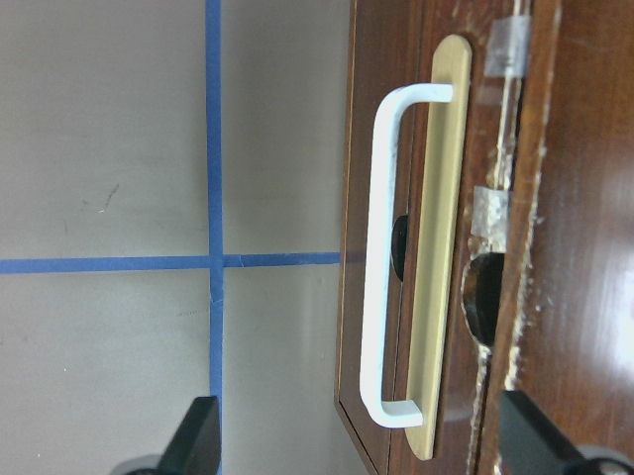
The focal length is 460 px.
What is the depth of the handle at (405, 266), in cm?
22.1
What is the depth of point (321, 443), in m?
0.419
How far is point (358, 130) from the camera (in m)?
0.329
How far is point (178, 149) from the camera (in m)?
0.327
